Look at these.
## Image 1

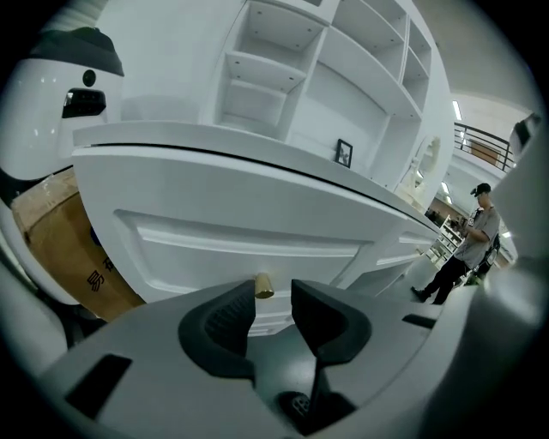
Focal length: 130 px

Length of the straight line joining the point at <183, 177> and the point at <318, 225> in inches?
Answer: 4.6 inches.
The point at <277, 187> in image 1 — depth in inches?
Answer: 3.5 inches.
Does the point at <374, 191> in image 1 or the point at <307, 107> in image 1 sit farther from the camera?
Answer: The point at <307, 107> in image 1.
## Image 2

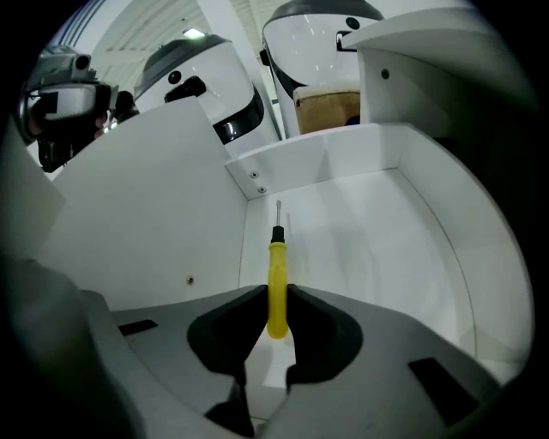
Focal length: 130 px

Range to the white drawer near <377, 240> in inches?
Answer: 5.7 inches.
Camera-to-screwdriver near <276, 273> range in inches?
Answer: 4.6 inches.
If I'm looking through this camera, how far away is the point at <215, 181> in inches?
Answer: 6.6 inches.
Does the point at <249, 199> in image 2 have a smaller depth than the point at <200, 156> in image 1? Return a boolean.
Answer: False
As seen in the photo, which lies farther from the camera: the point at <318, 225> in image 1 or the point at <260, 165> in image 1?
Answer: The point at <318, 225> in image 1.
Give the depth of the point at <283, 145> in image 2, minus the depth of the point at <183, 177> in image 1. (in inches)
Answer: 3.8 inches.
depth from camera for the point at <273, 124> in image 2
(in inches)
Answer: 23.6 inches.
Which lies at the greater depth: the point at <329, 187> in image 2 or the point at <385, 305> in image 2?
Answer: The point at <329, 187> in image 2.
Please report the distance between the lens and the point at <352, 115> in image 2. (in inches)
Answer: 8.5 inches.
